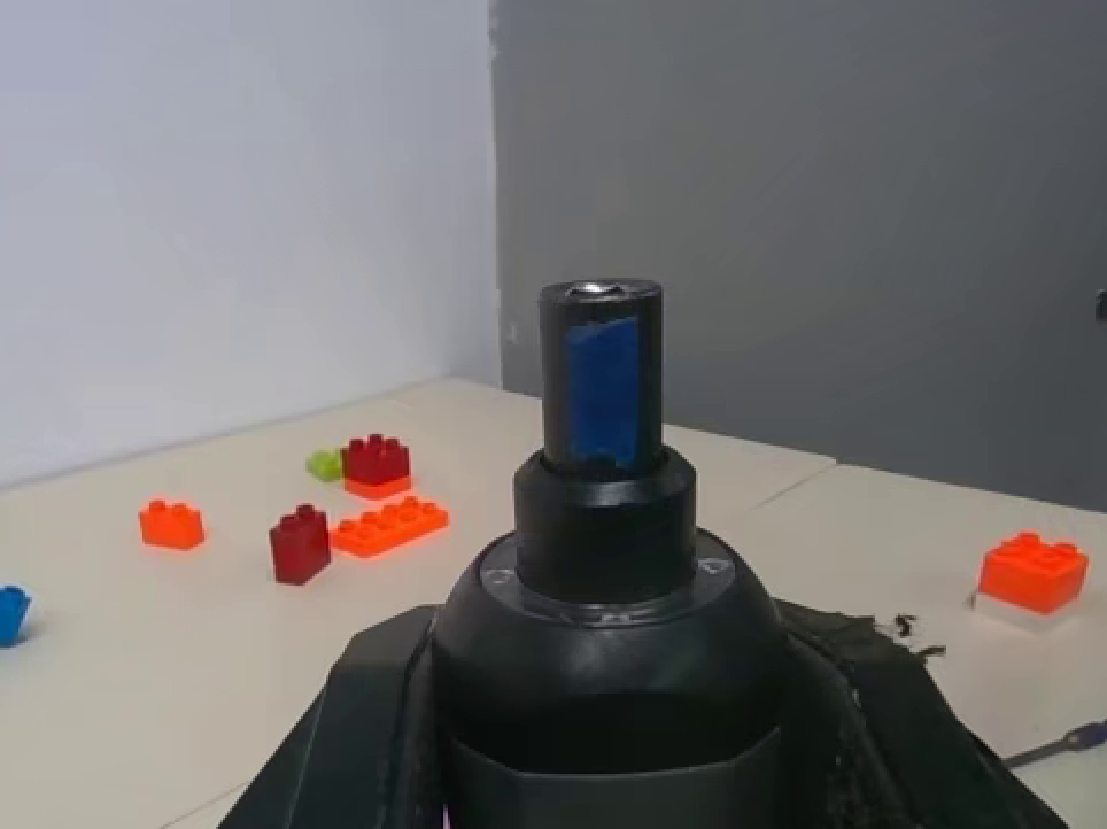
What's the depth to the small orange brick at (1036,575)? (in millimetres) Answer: The small orange brick at (1036,575) sits about 395 millimetres away.
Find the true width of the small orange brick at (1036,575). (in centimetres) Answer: About 3.2 centimetres.
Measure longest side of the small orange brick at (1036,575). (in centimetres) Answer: My estimate is 4.4 centimetres.
